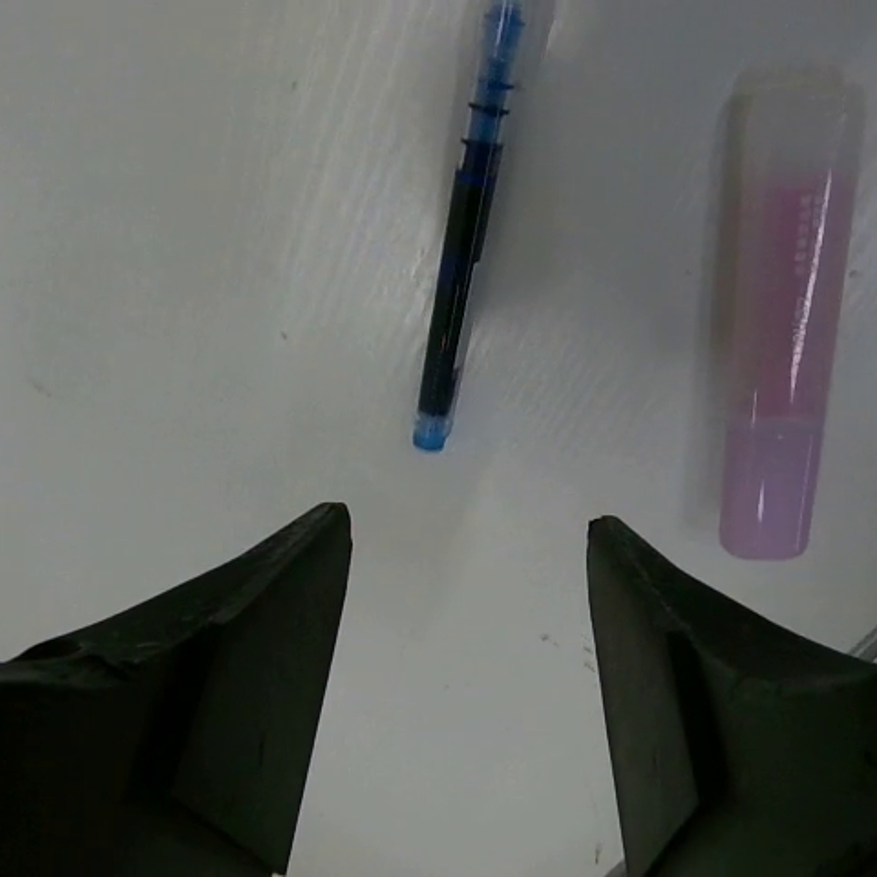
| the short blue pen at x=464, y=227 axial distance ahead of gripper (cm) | 6.7 |
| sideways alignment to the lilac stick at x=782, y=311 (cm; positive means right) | +7.6 |
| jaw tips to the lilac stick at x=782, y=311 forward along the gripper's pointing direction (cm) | 5.4 |
